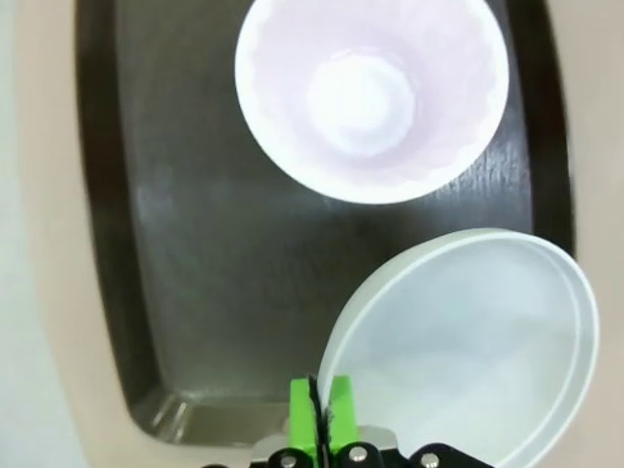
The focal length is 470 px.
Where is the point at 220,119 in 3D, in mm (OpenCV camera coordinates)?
(-55, -68, 270)

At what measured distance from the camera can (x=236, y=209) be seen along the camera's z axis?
0.910 feet

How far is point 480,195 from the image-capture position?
263 mm

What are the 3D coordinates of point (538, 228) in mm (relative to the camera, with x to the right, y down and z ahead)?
(138, -3, 260)

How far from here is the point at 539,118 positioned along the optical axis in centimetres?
24.5

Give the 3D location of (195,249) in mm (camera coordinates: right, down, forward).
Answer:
(-72, 10, 284)

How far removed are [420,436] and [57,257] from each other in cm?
26.7

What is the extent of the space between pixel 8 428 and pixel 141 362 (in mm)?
190

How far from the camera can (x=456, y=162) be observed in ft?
0.520

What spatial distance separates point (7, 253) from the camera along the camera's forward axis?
303 millimetres

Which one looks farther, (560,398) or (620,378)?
(620,378)

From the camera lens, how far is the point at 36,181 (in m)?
0.289

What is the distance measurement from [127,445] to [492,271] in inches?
12.16

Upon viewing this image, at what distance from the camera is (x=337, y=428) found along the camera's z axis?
0.111m

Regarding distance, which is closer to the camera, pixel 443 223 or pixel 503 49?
pixel 503 49

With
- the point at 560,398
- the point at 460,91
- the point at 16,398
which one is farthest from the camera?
the point at 16,398

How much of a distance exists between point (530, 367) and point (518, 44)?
0.195m

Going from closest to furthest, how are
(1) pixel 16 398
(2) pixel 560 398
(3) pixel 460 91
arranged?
(2) pixel 560 398
(3) pixel 460 91
(1) pixel 16 398

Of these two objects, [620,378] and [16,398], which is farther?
[16,398]

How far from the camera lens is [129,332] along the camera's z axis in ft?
0.926

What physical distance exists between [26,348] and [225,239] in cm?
19.9

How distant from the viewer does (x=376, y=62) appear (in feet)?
0.831

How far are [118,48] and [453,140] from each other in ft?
0.724
